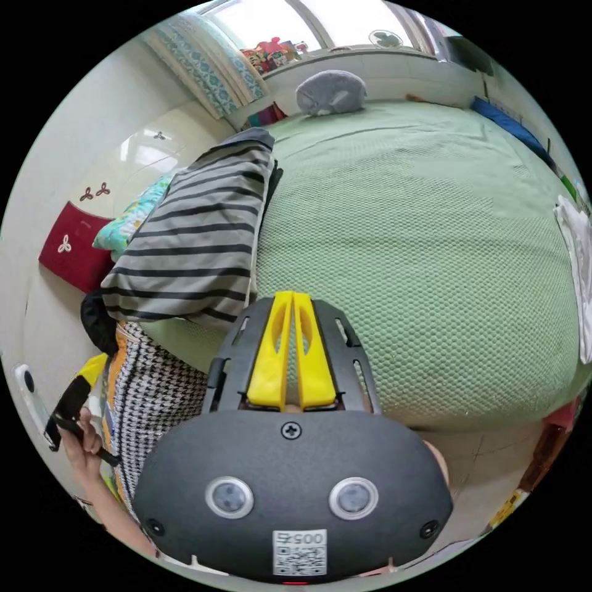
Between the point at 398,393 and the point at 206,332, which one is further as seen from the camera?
the point at 206,332

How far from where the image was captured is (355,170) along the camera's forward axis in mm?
274

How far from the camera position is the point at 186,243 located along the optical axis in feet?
0.71

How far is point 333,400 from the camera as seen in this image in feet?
0.20

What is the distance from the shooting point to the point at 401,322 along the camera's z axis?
0.17 metres

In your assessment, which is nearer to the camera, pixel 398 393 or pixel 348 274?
pixel 398 393

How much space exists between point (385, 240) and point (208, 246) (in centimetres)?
24.5

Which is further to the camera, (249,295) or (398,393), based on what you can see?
(249,295)

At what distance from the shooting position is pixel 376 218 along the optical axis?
22.0cm

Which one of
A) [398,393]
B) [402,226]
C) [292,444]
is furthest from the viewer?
[402,226]

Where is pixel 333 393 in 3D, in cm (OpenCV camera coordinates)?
(1.4, 3.7, 6.2)

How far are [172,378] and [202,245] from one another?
540 millimetres

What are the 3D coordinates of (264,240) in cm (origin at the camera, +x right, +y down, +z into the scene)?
(-5.9, -10.7, 29.2)

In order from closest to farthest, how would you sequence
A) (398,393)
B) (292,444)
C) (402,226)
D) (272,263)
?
1. (292,444)
2. (398,393)
3. (402,226)
4. (272,263)

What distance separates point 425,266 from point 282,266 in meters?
0.20

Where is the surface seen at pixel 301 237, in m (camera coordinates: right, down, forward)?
(0.005, -0.100, 0.261)

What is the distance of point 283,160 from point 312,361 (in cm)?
55.3

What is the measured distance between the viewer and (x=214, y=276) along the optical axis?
8.49 inches

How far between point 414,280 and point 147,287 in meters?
0.36

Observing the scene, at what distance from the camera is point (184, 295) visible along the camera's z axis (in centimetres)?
21.2

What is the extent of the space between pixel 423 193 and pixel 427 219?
0.06m

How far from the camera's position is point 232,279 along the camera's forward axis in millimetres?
224

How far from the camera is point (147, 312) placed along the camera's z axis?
0.20 m
